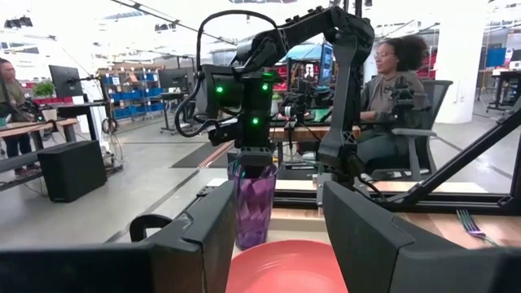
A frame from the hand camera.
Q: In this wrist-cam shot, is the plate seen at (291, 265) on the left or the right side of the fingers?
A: right
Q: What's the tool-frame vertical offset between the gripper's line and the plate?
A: 27.2 cm down
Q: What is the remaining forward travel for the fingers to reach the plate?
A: 24.3 cm
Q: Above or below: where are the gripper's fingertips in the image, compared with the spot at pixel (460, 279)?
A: above
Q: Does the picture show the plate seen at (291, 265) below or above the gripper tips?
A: below
